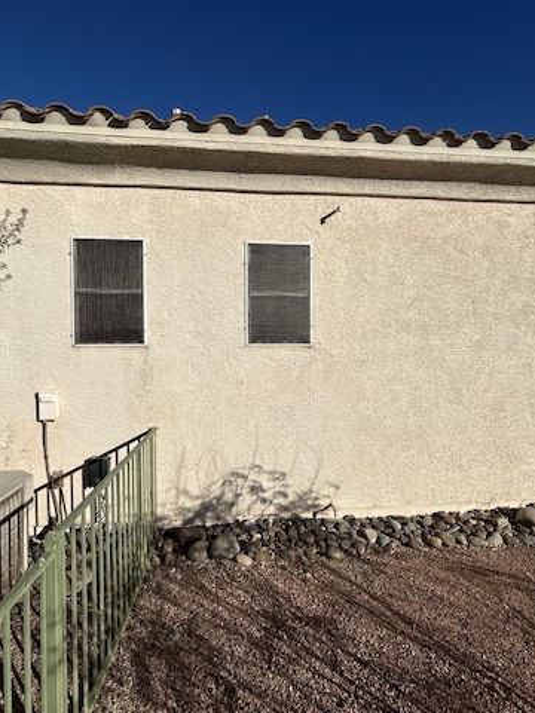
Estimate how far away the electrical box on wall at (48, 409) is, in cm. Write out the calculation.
Edges: (47, 390), (47, 423)
Physical size ≈ 30.1 cm
Apparent size = 423 − 390 = 33 px
Focal length ≈ 450 px
Depth = focal length × physical size / apparent size = 450 × 30.1 / 33 = 410.5 cm
